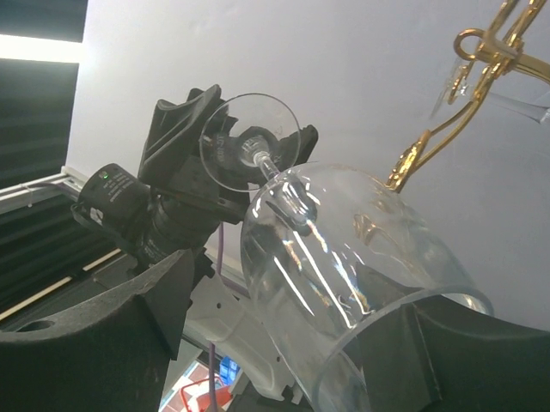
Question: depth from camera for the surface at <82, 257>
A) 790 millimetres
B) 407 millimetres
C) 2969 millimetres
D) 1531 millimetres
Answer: C) 2969 millimetres

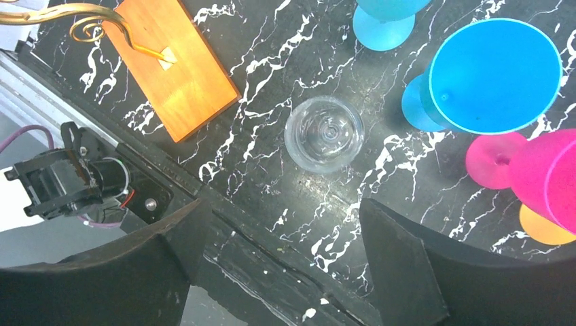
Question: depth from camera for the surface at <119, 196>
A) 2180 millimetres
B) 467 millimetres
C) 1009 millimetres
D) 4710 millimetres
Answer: B) 467 millimetres

